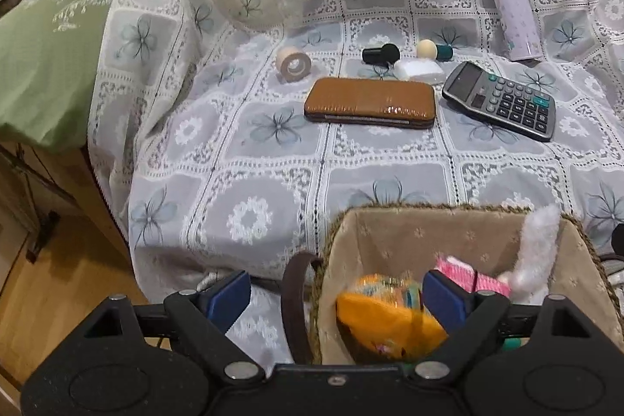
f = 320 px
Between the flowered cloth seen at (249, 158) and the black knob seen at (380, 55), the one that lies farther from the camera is the black knob.
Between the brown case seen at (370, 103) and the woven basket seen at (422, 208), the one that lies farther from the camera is the brown case.
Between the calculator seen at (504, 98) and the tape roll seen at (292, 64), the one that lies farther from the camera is the tape roll.
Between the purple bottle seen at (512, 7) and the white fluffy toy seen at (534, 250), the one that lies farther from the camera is the purple bottle.
